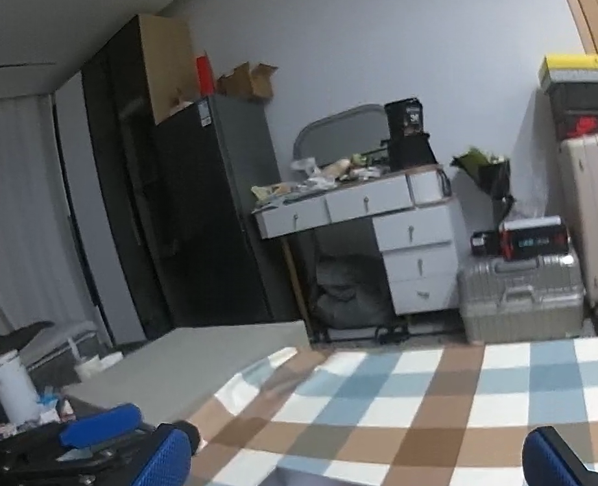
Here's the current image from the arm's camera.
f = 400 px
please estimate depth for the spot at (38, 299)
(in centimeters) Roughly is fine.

The camera is 281 cm from the spot at (38, 299).

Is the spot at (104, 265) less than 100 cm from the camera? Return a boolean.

false

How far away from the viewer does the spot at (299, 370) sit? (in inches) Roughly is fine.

Roughly 23 in from the viewpoint.

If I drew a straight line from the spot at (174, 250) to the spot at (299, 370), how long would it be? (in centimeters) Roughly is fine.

~207 cm

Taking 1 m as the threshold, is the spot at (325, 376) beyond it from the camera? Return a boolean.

false

